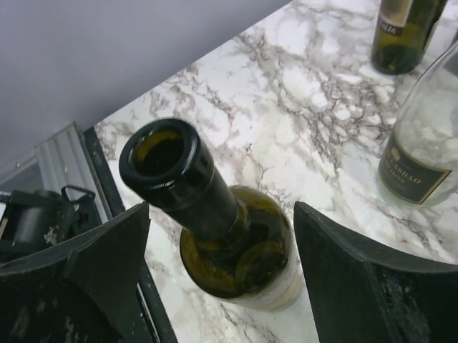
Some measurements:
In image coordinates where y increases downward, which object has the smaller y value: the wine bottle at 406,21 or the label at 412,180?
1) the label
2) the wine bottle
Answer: 2
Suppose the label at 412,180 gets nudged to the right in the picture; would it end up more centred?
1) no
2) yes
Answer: 1
